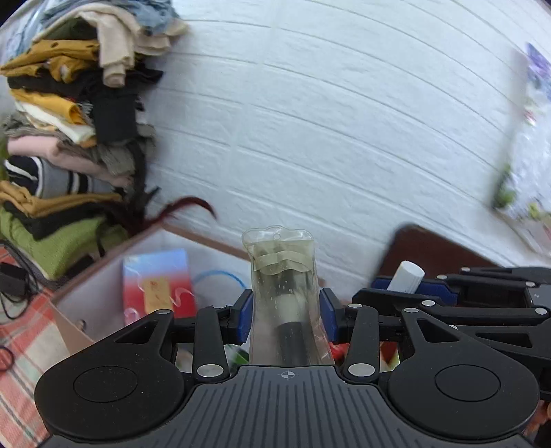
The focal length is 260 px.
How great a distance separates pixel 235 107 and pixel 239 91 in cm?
3.0

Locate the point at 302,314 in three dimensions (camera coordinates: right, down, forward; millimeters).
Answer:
(9, 45, 139)

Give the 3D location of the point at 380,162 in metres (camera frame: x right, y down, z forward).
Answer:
(0.159, -0.119, 0.401)

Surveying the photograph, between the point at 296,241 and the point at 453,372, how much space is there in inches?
5.22

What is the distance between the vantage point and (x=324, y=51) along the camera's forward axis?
0.345 m

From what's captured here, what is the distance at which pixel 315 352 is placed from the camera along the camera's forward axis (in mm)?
128

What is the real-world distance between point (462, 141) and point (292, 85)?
317 mm

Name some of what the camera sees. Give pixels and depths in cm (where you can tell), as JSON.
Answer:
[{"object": "clear plastic sleeve", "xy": [280, 276]}, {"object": "checked cloth", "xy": [27, 345]}, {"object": "dark brown board", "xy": [430, 248], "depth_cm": 42.1}, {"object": "open cardboard box", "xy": [103, 286], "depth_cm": 28.4}, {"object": "tube", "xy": [406, 277]}, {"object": "white brick wall", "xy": [327, 121], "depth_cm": 38.9}]

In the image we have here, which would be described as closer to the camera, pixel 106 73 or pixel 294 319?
pixel 294 319

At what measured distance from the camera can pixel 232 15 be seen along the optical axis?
1.087ft

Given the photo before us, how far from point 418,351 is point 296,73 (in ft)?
1.395

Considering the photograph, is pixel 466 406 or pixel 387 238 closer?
pixel 466 406

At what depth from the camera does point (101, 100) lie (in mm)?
265

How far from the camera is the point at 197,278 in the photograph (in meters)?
0.387

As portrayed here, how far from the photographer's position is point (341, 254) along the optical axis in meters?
0.468

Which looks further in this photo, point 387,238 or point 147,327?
point 387,238

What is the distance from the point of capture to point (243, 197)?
1.494ft

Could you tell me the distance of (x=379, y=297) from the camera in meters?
0.137
